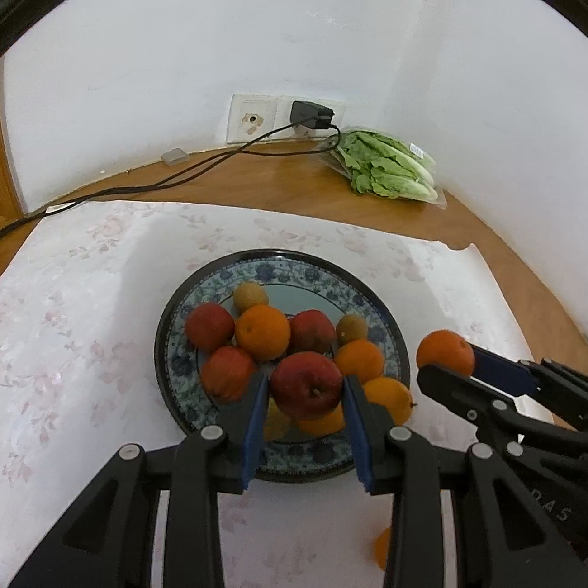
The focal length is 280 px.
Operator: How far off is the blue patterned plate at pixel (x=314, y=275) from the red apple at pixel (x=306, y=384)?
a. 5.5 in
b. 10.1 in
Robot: a.
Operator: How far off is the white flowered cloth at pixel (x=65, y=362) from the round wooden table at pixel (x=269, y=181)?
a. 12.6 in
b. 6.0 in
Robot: a.
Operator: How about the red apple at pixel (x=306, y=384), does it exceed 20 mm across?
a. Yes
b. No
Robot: a.
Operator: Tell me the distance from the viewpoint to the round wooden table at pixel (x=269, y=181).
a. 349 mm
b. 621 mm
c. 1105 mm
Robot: a.
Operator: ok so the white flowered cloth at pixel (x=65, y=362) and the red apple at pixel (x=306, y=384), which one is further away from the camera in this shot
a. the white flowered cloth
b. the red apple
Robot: a.
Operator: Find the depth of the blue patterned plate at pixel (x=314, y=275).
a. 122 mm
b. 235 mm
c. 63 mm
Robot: b.
